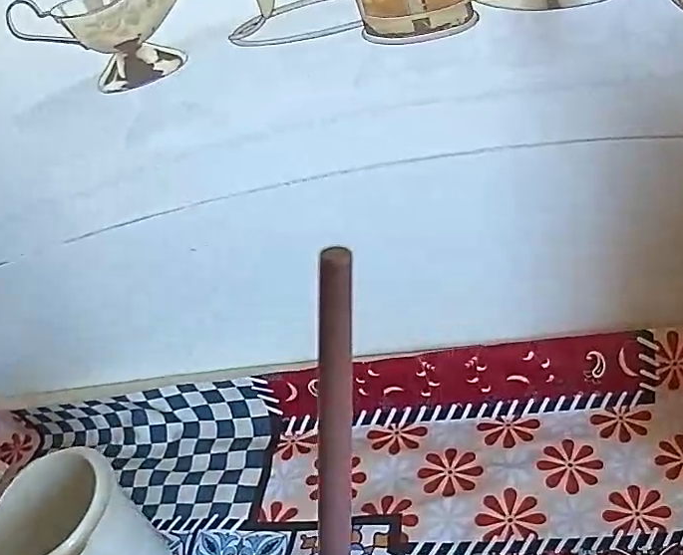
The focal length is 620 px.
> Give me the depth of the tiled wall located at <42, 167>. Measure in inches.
13.9 inches.
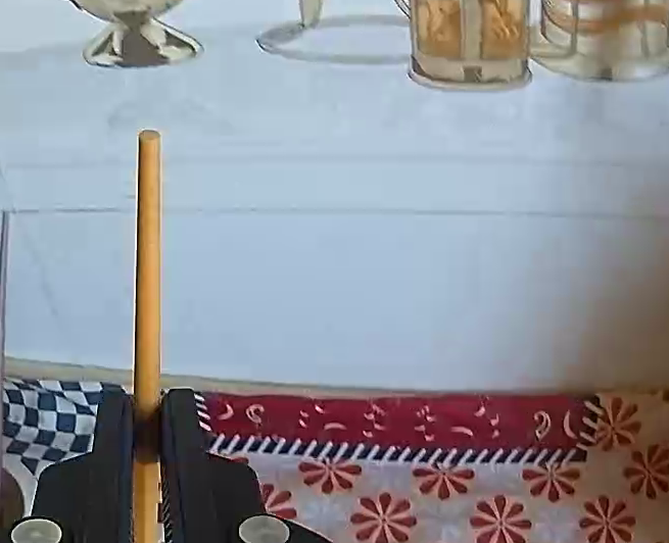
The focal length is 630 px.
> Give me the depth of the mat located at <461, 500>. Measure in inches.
14.6 inches.
